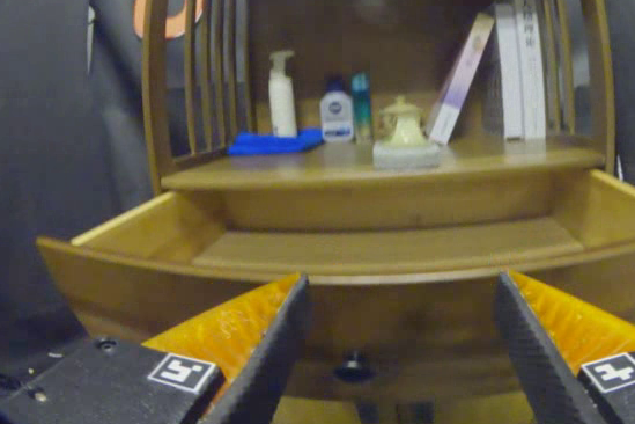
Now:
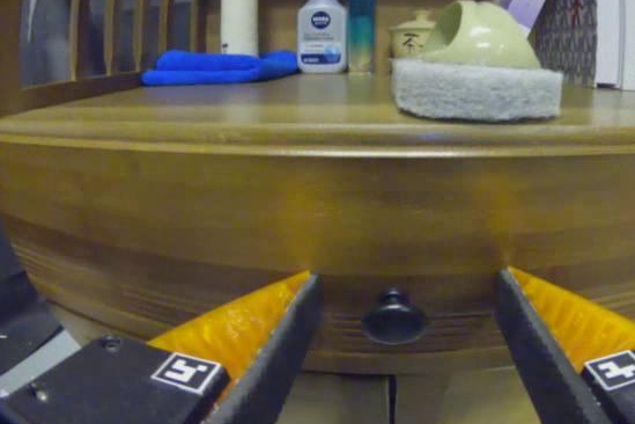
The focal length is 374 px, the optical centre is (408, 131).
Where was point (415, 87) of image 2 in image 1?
[378, 158]
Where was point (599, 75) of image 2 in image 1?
[507, 133]
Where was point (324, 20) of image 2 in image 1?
[337, 107]
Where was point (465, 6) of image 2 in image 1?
[399, 119]
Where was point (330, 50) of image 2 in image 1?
[343, 127]
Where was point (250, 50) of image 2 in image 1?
[292, 131]
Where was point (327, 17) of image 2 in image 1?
[339, 105]
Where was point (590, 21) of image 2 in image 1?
[500, 97]
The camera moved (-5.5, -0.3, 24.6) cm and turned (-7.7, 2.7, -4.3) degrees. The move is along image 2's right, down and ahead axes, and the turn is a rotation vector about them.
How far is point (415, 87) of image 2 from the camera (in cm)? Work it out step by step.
Match in image 1: (378, 158)
Lens distortion: small
Corrected for the turn = (378, 158) rotated by (7.7, -2.7, 4.3) degrees = (360, 105)
Disparity in x = 360 - 415 = -55 px
Pixels from centre = 360 - 408 = -48 px
Depth = (focal length * move right - pixels from centre * move ahead) / disparity = (374 * (-5.5) - (-48) * 24.6) / (-55) = (-2057 - (-1180.8)) / (-55) = -876.2 / (-55) = 15.9 cm
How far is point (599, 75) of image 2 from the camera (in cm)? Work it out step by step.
Match in image 1: (507, 133)
Lens distortion: too large to triangulate
Depth ~ 32.8 cm
